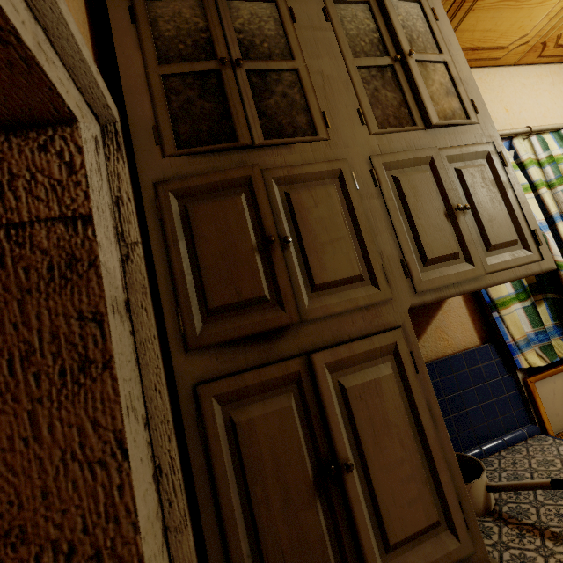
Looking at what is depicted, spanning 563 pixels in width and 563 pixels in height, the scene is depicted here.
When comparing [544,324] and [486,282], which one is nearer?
[486,282]

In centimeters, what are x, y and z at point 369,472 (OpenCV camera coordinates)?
(22, 48, 71)

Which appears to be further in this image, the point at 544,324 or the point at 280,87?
the point at 544,324

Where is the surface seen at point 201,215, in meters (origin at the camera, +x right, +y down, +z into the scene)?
(-0.22, -0.18, 0.78)

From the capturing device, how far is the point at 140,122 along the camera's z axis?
829mm

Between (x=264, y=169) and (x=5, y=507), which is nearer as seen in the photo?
(x=5, y=507)

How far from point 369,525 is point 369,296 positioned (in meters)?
0.57

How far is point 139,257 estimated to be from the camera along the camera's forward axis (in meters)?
0.72

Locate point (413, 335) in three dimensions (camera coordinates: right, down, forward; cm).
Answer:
(39, 16, 83)

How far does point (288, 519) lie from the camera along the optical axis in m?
0.67

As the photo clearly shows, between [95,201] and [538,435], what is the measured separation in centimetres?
196

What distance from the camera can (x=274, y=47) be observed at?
98 centimetres

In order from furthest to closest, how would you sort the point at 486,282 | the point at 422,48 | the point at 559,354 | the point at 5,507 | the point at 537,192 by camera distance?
the point at 537,192 → the point at 559,354 → the point at 422,48 → the point at 486,282 → the point at 5,507

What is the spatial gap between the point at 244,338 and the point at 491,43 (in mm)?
2314

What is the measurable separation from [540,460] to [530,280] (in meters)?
0.88

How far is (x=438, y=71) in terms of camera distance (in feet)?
3.59

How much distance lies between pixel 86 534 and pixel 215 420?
28 centimetres

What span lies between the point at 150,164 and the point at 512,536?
1540 millimetres

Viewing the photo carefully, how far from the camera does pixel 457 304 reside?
146 cm

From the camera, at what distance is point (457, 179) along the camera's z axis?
1.01 metres

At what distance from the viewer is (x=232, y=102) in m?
0.88

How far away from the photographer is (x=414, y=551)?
70 cm

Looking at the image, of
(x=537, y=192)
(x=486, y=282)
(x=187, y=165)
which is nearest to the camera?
(x=187, y=165)
